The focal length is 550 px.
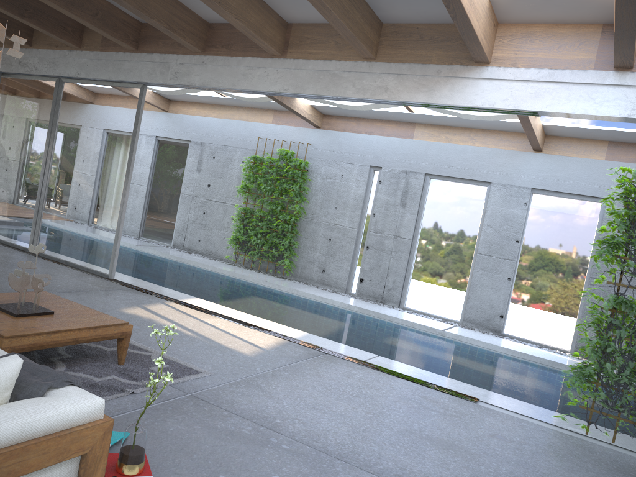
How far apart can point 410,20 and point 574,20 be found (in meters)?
1.50

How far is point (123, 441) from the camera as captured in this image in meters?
2.64

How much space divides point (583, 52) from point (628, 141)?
433 centimetres

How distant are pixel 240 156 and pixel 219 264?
2.38 m

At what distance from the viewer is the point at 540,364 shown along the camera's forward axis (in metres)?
7.79

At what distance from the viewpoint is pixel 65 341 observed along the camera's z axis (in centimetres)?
381

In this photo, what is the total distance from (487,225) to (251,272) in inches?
180

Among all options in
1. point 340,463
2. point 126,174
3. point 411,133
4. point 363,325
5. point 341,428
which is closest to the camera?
point 340,463

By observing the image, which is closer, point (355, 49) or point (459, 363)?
point (355, 49)

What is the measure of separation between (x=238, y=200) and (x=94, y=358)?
302 inches

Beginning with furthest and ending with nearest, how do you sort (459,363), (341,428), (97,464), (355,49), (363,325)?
1. (363,325)
2. (459,363)
3. (355,49)
4. (341,428)
5. (97,464)

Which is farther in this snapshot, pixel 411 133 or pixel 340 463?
pixel 411 133

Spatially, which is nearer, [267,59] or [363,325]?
[267,59]

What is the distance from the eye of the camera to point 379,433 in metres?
3.96

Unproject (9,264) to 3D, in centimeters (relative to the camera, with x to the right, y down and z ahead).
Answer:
(-413, 35, 737)

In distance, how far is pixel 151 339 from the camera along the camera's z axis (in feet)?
17.0

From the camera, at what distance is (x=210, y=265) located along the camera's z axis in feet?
35.7

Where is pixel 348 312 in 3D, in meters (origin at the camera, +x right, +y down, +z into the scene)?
(0.49, 1.21, 9.05)

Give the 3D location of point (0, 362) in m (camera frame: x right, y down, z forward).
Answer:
(-1.27, 0.49, 2.20)

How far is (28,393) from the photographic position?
2329 millimetres

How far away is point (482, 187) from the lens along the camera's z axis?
943 cm

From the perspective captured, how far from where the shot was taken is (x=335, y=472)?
3.23 metres

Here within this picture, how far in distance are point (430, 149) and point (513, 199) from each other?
171 centimetres
